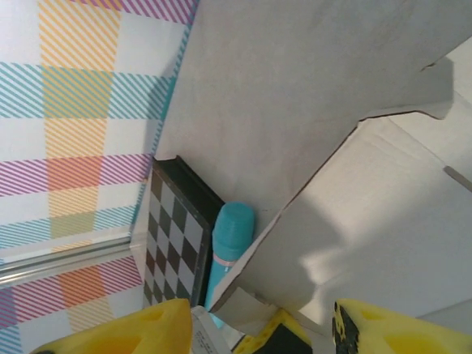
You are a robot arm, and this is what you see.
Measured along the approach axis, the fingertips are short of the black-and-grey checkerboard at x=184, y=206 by 0.302 m.
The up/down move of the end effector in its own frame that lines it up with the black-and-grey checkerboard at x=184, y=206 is 0.126 m down.
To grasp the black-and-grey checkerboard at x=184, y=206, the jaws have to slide left.
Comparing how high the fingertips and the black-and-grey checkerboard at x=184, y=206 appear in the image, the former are lower.
